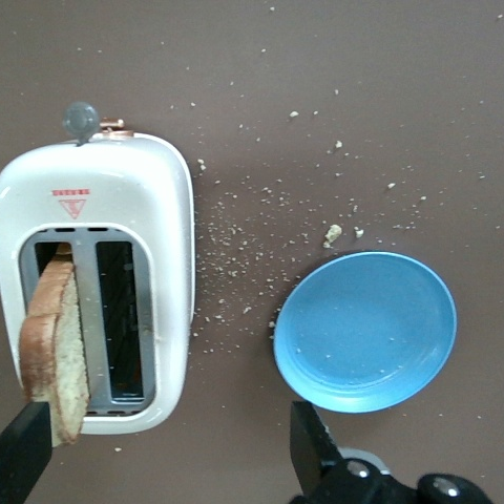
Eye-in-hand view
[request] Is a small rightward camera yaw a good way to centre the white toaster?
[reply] No
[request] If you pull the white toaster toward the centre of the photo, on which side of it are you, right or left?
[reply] Right
